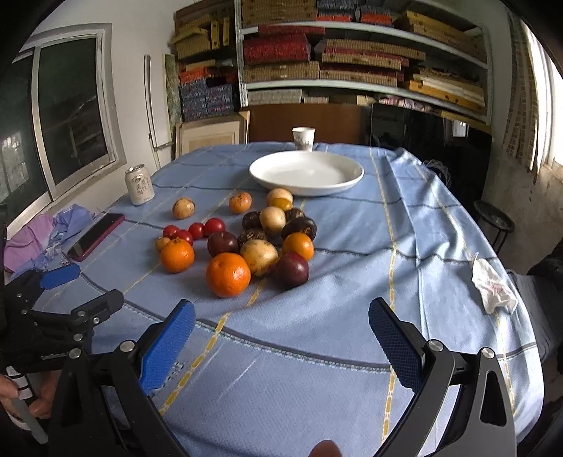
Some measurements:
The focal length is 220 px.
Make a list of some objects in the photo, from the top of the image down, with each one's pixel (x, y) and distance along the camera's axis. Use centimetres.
white paper cup: [303, 137]; 63.4 cm
white oval plate: [304, 173]; 51.9 cm
white beverage can: [138, 180]; 41.3 cm
yellow potato: [183, 208]; 36.7 cm
dark brown mushroom: [292, 213]; 31.4 cm
dark brown mushroom: [251, 219]; 32.9 cm
yellow potato: [272, 220]; 30.2 cm
red cherry tomato: [213, 225]; 31.7 cm
dark brown mushroom: [305, 225]; 28.1 cm
red cherry tomato: [196, 229]; 31.5 cm
red cherry tomato: [169, 231]; 30.4 cm
red cherry tomato: [185, 235]; 29.6 cm
dark brown mushroom: [246, 235]; 29.1 cm
yellow potato: [259, 255]; 24.0 cm

